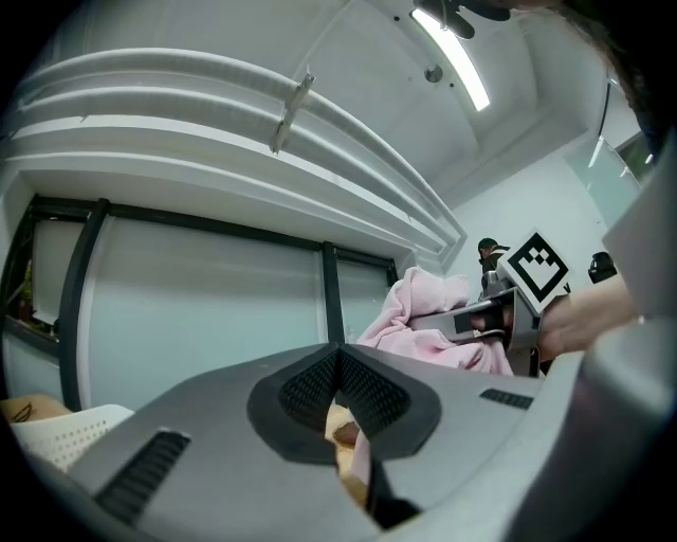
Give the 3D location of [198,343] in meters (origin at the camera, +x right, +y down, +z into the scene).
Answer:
(-0.758, 0.414, 0.644)

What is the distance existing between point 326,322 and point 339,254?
575mm

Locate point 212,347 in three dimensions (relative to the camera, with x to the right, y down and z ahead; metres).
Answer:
(-0.694, 0.444, 0.681)

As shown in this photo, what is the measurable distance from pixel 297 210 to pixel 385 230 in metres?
0.911

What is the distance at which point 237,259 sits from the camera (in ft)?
3.045

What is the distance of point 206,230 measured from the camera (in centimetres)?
82.8

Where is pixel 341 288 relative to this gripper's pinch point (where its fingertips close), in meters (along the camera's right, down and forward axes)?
(0.012, 0.126, 1.204)

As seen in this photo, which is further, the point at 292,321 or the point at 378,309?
the point at 378,309

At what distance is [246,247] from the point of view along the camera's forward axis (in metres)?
0.992

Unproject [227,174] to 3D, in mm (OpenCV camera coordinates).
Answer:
(-619, -519, 709)

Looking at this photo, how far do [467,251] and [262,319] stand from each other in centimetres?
270.8

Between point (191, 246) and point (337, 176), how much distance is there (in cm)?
110.2

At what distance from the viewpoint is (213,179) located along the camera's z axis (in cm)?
63.9

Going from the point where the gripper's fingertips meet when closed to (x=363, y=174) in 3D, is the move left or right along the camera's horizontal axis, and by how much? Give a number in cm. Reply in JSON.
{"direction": "right", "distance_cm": 15.3}

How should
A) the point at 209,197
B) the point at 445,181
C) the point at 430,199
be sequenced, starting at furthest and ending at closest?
the point at 445,181 → the point at 430,199 → the point at 209,197

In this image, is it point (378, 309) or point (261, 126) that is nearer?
point (261, 126)

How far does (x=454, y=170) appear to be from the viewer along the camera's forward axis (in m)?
2.235

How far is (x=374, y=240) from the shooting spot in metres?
1.409

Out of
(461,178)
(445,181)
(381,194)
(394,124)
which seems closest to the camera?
(381,194)

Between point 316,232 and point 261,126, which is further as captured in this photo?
point 316,232

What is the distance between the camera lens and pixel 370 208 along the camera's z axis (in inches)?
51.68

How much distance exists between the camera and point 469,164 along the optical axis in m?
2.031

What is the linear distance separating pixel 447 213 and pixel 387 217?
73.9 cm

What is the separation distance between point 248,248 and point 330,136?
124.1cm

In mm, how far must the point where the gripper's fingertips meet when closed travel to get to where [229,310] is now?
973

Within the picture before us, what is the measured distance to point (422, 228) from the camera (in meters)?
1.801

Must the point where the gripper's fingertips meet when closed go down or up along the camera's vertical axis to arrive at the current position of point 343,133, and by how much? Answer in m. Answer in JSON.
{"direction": "up", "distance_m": 0.739}
